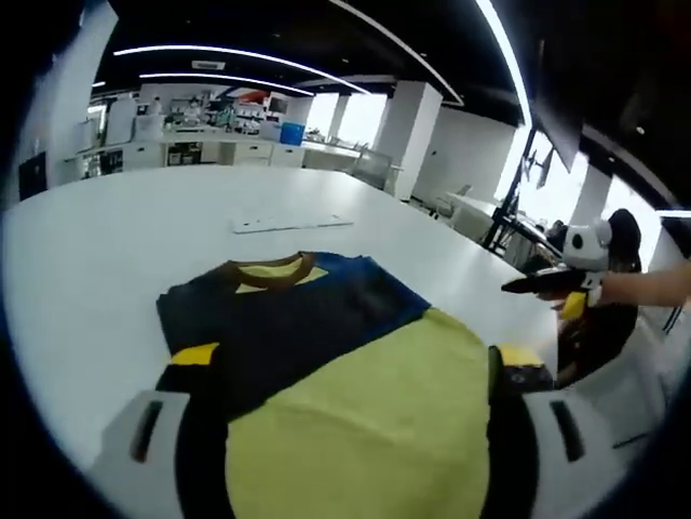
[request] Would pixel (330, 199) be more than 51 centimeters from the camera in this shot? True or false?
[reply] True.
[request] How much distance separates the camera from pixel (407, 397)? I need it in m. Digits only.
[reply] 0.190
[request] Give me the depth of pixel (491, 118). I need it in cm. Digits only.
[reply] 376.4
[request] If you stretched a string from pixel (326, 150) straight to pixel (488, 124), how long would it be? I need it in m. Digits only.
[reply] 3.885
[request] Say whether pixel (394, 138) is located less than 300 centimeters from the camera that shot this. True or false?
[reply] False.
